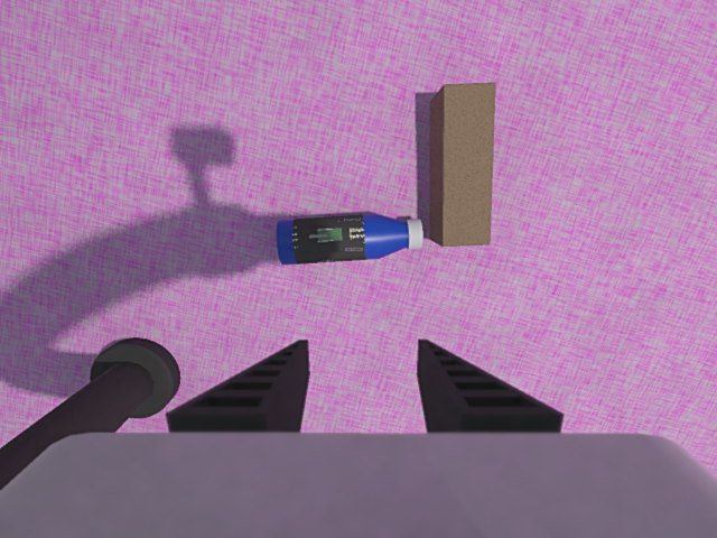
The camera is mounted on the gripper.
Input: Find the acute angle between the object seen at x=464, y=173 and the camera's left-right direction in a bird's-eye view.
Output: 88°
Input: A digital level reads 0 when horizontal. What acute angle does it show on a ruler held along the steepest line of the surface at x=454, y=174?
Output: 0°
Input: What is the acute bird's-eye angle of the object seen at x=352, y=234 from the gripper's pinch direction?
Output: 3°
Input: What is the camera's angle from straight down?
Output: 12°
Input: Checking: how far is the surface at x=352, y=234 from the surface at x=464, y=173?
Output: 11.3 centimeters
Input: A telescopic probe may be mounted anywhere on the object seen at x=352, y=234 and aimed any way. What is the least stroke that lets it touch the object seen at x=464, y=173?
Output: 1.4 centimeters
